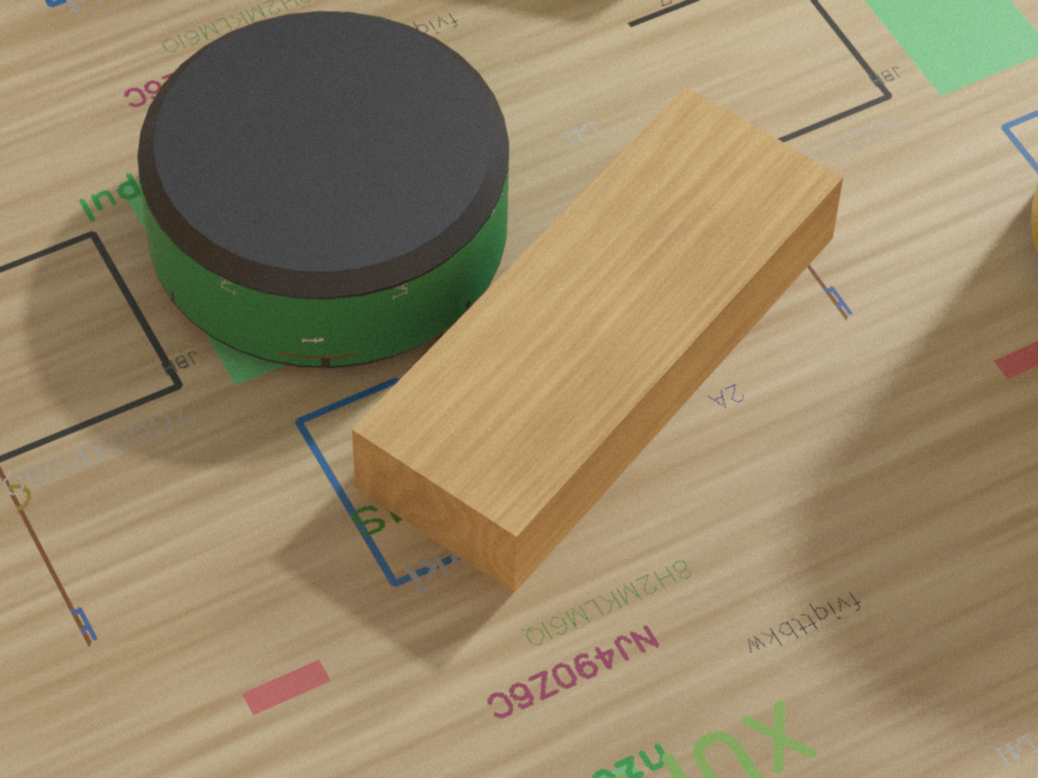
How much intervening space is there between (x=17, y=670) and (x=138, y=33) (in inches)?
7.20

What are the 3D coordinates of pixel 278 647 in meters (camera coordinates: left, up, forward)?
(0.052, -0.056, 0.647)

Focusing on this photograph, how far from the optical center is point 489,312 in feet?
2.204

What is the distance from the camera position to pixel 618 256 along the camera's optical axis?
0.682 metres

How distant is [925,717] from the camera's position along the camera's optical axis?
2.101 ft

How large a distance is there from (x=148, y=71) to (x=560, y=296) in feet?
0.438

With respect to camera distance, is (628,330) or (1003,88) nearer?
(628,330)

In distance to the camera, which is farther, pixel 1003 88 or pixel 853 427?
pixel 1003 88

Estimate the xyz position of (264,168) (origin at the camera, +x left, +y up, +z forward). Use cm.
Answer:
(5.8, 5.0, 67.9)

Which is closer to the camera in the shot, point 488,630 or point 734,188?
point 488,630

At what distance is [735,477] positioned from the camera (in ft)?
2.215

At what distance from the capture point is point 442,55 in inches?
27.54

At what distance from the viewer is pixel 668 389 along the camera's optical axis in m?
0.671

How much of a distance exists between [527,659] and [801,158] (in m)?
0.139

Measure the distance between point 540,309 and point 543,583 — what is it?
62 mm

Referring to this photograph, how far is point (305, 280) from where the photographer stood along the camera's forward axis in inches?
26.09

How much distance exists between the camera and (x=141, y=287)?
703 mm
